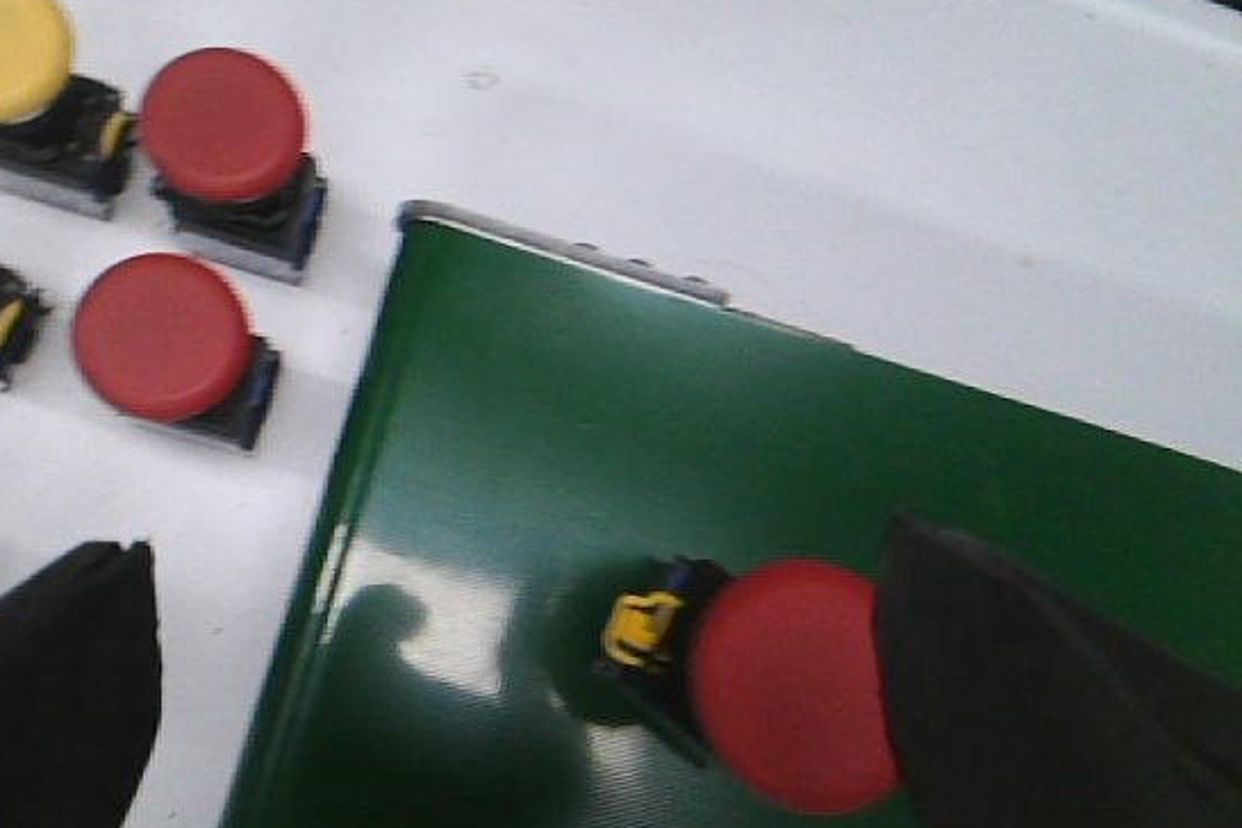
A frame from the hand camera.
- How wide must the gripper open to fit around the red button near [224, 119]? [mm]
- 37 mm.
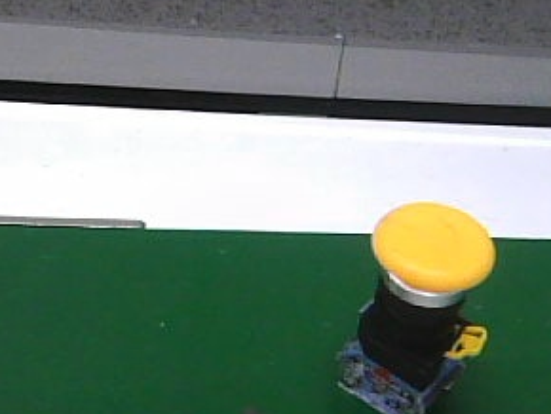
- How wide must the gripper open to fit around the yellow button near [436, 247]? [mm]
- 37 mm.
